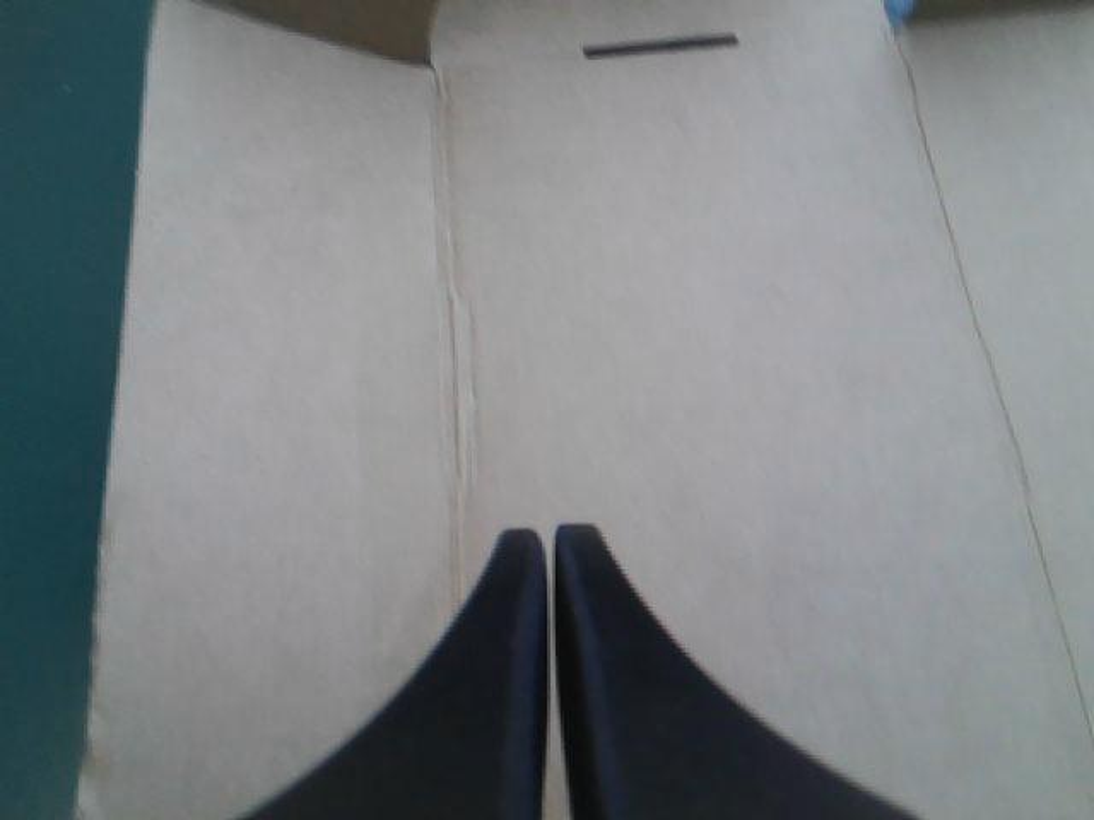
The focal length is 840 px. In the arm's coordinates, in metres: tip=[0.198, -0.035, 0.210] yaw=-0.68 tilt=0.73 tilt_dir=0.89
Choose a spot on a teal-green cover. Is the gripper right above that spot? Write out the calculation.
Teal-green cover: at (70, 52)
Where the gripper would land: (550, 645)
Gap right in the image ≈ -0.176 m
Gap up in the image ≈ 0.221 m
Image right, in the arm's axes = (cos(yaw), sin(yaw)) = (cos(-0.68), sin(-0.68)) = (0.778, -0.629)
Image up, in the arm's axes = (-sin(yaw), cos(yaw)) = (0.629, 0.778)
Move = gap right * image right + gap up * image up = -0.176 * (0.778, -0.629) + 0.221 * (0.629, 0.778) = (0.002, 0.283) m
Target = tip + move = (0.198, -0.035) + (0.002, 0.283) = (0.200, 0.248) m
Distance to move = sqrt(0.002^2 + 0.283^2) = 0.283 m
Lined up (within 0.02 m)? 0.283 >= 0.02, so no
